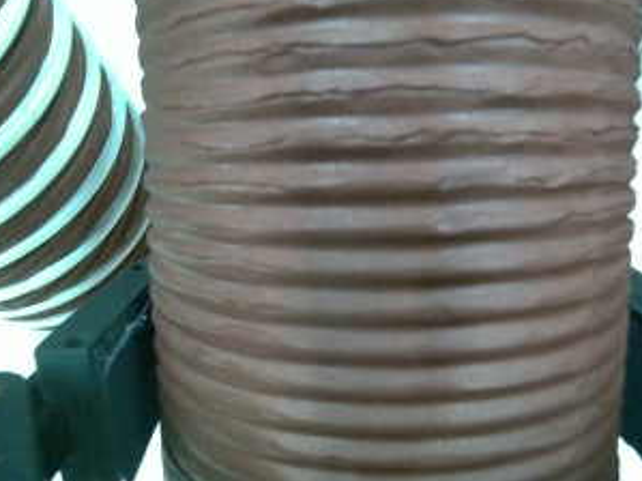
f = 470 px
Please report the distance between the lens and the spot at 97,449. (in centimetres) 6.6 centimetres.
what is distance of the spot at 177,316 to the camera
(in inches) 2.5 inches.
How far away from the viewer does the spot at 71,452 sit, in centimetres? 6.5 centimetres.
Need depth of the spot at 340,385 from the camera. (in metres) 0.053 metres.
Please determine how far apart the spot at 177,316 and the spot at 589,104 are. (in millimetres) 59 millimetres.
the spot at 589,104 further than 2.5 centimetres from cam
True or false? True.
